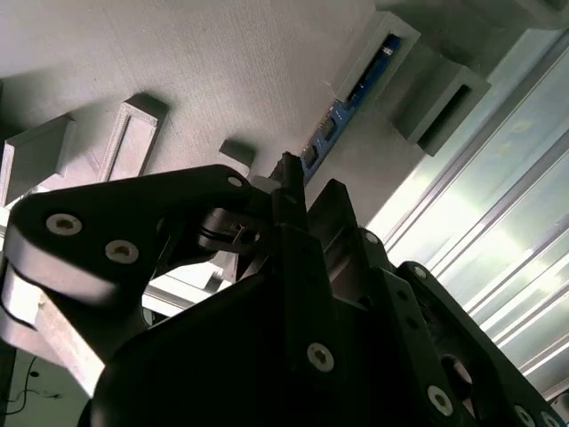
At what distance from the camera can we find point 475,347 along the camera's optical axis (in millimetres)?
97

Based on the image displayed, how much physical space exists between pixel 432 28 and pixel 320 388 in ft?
0.490

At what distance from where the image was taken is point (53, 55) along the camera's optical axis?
0.515 ft

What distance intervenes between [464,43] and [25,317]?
0.594 ft

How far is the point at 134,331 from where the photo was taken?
0.232ft

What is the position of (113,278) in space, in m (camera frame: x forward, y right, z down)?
(0.067, -0.033, 0.013)

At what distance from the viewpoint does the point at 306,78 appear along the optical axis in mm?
159

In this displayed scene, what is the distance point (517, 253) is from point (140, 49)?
0.233m

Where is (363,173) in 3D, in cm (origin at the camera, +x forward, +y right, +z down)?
(18.2, 4.1, -1.9)

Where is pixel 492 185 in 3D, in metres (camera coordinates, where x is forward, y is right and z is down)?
(0.189, 0.113, -0.014)

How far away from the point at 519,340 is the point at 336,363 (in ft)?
0.817

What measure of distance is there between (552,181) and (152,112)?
207mm

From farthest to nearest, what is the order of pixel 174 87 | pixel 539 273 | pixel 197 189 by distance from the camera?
pixel 539 273 > pixel 174 87 > pixel 197 189

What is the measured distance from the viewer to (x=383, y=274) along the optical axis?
0.101 m

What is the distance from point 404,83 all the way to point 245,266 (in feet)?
0.361

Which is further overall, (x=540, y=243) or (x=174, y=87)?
(x=540, y=243)

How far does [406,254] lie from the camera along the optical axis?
0.214m

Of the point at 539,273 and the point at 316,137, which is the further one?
the point at 539,273

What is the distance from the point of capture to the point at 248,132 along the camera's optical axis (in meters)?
0.172

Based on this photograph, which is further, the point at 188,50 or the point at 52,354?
the point at 188,50

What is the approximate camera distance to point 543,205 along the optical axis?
7.62 inches

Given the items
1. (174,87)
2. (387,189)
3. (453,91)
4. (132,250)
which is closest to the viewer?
(132,250)

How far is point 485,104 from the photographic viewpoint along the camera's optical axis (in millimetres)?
167
